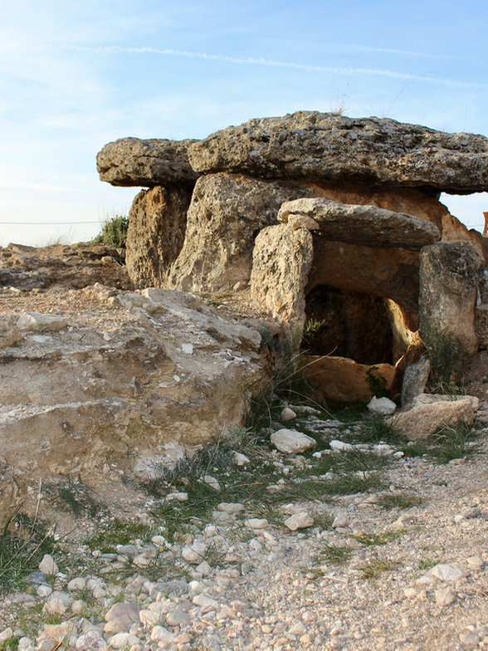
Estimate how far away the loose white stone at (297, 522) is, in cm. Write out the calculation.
Edges: (285, 526), (312, 516)
Real span: about 16.0 cm
Span in pixels = sqrt((312 - 285)^2 + (526 - 516)^2) = 29 px
Focal length: about 650 px
Depth = focal length * real span / span in pixels = 650 * 16.0 / 29 = 358.6 cm
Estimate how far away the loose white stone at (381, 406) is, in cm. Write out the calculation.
Edges: (367, 404), (395, 408)
Real span: about 26.8 cm
Span in pixels = sqrt((395 - 367)^2 + (408 - 404)^2) = 28 px
Depth = focal length * real span / span in pixels = 650 * 26.8 / 28 = 622.1 cm
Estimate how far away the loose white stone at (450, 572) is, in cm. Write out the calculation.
Edges: (429, 573), (465, 571)
Real span: about 15.9 cm
Span in pixels = sqrt((465 - 429)^2 + (573 - 571)^2) = 36 px
Depth = focal length * real span / span in pixels = 650 * 15.9 / 36 = 287.1 cm
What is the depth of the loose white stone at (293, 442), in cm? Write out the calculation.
Edges: (270, 439), (316, 443)
Real span: about 35.3 cm
Span in pixels = sqrt((316 - 270)^2 + (443 - 439)^2) = 46 px
Depth = focal length * real span / span in pixels = 650 * 35.3 / 46 = 498.8 cm
